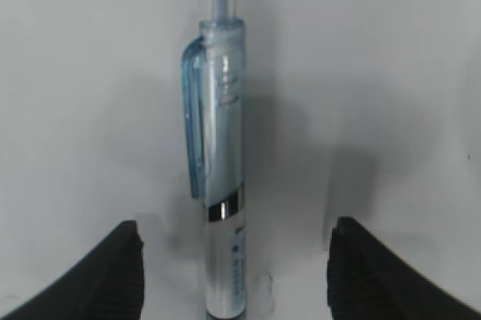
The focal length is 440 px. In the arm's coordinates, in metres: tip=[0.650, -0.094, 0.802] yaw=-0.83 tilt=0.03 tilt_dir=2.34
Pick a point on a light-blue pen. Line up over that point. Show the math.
Light-blue pen: at (222, 202)
Where the gripper would land: (233, 232)
Gap right in the picture ≈ -0.003 m
Gap up in the picture ≈ 0.011 m
Picture right, in the arm's axes = (cos(yaw), sin(yaw)) = (cos(-0.83), sin(-0.83)) = (0.675, -0.738)
Picture up, in the arm's axes = (-sin(yaw), cos(yaw)) = (0.738, 0.675)
Move = gap right × picture right + gap up × picture up = -0.003 × (0.675, -0.738) + 0.011 × (0.738, 0.675) = (0.006, 0.010) m
New position = tip + move = (0.650, -0.094) + (0.006, 0.010) = (0.656, -0.084) m
Length of the move = √(0.006² + 0.010²) = 0.012 m
Lined up before the move (within 0.02 m)? 0.012 < 0.02, so yes
